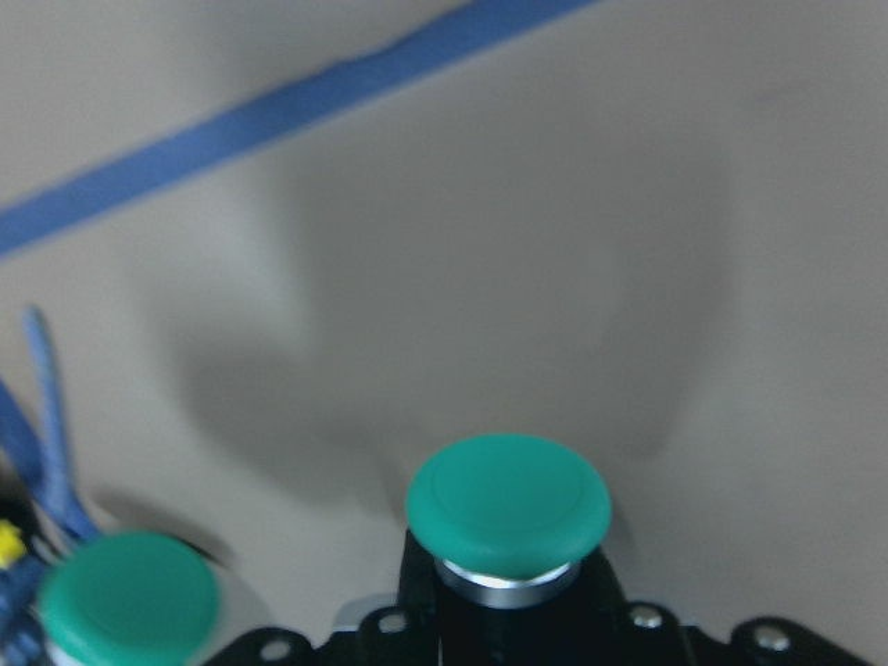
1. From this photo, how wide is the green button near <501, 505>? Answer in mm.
roughly 40 millimeters
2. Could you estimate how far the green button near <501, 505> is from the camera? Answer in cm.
roughly 12.6 centimeters
